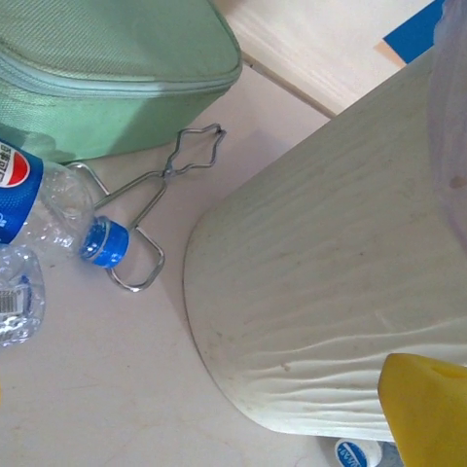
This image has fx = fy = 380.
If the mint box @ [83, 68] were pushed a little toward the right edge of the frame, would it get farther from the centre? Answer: no
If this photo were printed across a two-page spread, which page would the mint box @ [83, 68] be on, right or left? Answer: left
